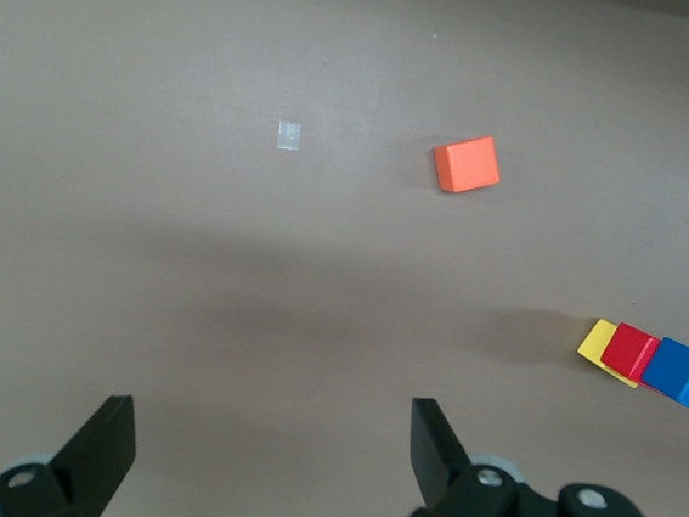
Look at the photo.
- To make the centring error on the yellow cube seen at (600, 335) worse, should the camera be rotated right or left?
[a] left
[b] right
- [a]
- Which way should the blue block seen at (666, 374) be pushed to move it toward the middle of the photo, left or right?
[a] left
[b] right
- [a]
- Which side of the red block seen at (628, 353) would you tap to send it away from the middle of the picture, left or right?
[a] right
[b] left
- [b]
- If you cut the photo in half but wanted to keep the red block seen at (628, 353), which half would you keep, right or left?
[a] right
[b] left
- [a]
